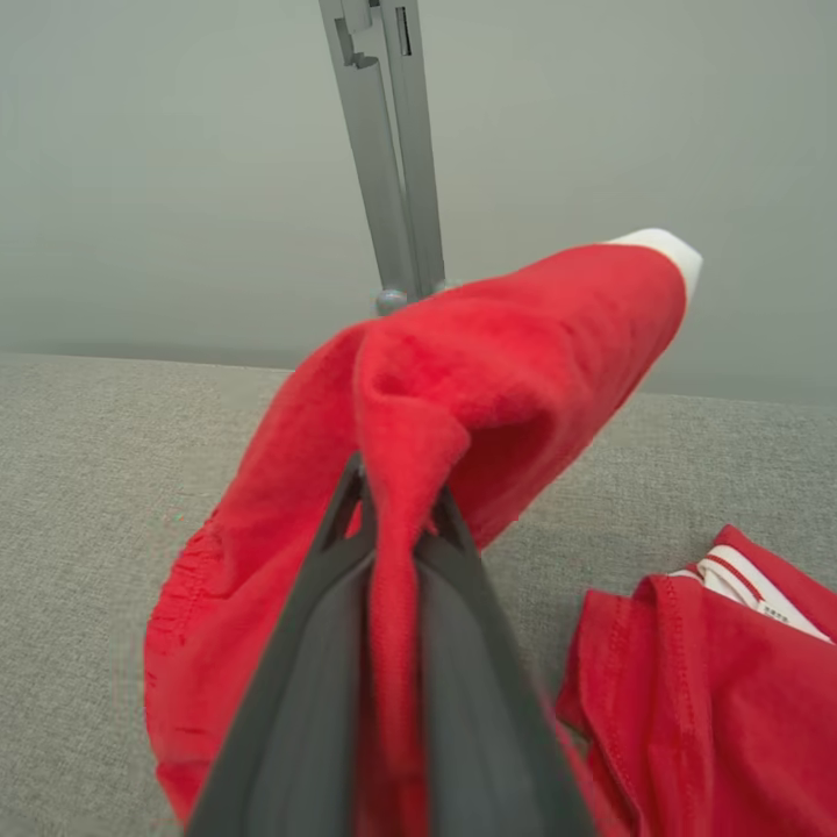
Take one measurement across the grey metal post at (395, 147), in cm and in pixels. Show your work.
Actual size ≈ 6.8 cm
Endpoints: (353, 156), (431, 141)
Apparent size = sqrt((431 - 353)^2 + (156 - 141)^2) = 79 px
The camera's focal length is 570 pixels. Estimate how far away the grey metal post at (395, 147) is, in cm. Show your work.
Distance = focal length * actual size / apparent size = 570 * 6.8 / 79 = 49.1 cm
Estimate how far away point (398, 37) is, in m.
0.42
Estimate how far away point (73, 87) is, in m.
0.51
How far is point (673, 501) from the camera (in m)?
0.27
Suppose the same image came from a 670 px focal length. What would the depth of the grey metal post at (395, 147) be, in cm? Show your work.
Distance = focal length * actual size / apparent size = 670 * 6.8 / 79 = 57.7 cm
